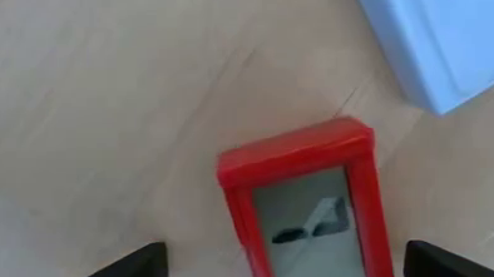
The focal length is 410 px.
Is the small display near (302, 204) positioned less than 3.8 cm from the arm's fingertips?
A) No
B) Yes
B)
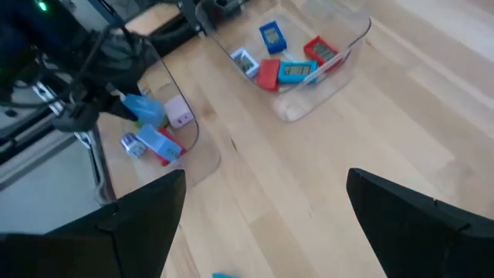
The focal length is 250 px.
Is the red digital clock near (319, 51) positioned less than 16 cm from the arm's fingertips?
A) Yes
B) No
B)
